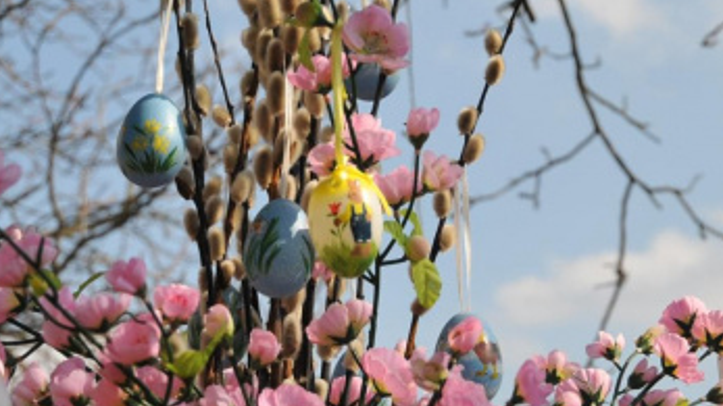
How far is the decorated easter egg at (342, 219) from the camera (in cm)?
93.3
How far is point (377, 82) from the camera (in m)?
1.190
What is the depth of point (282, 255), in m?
0.964
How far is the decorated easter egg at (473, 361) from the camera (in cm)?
113.1
